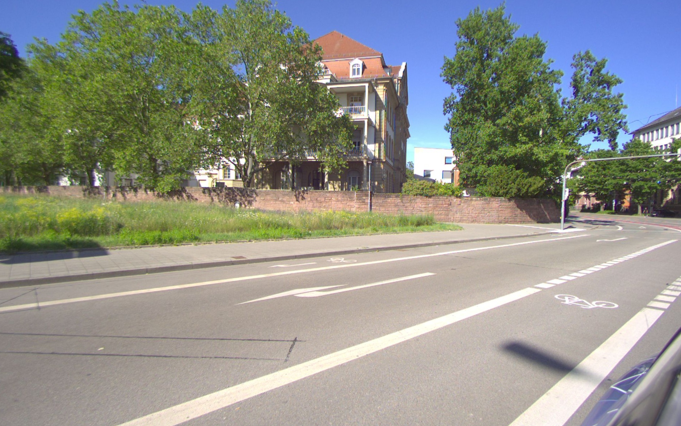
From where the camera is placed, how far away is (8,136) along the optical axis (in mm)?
36653

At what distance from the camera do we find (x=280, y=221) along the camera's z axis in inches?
614

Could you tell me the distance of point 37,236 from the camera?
9899 millimetres

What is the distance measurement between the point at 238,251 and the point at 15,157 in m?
47.9

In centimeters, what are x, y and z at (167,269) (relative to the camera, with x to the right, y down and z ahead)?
(-398, 124, 823)

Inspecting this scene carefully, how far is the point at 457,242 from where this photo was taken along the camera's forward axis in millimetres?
16274

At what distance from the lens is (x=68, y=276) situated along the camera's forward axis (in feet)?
23.1

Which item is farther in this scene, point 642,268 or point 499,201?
point 499,201

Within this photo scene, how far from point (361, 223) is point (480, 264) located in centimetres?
942

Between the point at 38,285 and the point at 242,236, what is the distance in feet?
22.1

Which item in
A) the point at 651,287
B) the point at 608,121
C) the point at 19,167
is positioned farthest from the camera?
the point at 19,167

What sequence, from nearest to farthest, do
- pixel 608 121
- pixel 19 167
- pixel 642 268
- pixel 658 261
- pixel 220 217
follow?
pixel 642 268 < pixel 658 261 < pixel 220 217 < pixel 608 121 < pixel 19 167

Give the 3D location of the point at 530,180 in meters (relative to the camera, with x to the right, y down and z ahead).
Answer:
(16.42, -2.66, 31.32)

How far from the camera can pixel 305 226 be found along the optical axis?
1657cm

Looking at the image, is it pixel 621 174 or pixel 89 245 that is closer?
pixel 89 245

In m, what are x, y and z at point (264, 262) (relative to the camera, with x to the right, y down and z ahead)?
(-2.01, 1.27, 9.54)

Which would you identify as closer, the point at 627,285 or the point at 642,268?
the point at 627,285

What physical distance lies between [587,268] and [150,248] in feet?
38.8

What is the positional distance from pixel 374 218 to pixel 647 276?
41.7 feet

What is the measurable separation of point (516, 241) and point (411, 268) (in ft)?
33.4

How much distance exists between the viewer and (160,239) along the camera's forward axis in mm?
10920

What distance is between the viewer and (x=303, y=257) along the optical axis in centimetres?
1073

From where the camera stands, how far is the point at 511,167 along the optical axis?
3331 cm
